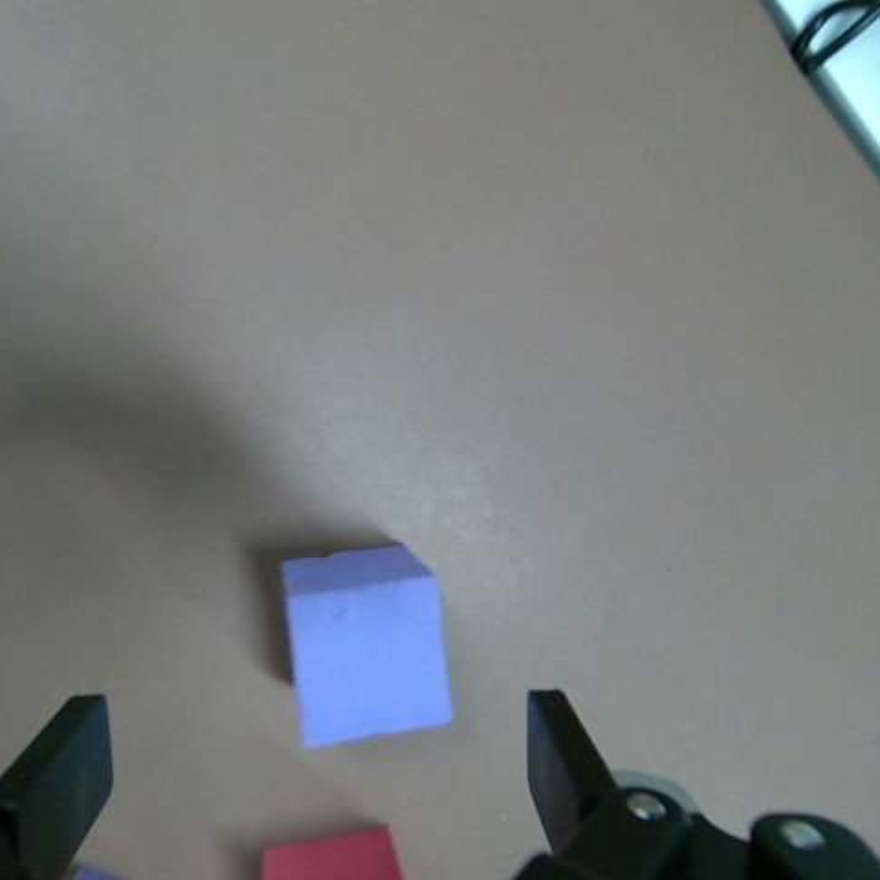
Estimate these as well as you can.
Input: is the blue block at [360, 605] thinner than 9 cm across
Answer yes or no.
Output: yes
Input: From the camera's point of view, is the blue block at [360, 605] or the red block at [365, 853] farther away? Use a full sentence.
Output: Between the red block at [365, 853] and the blue block at [360, 605], the more distant from the lens is the red block.
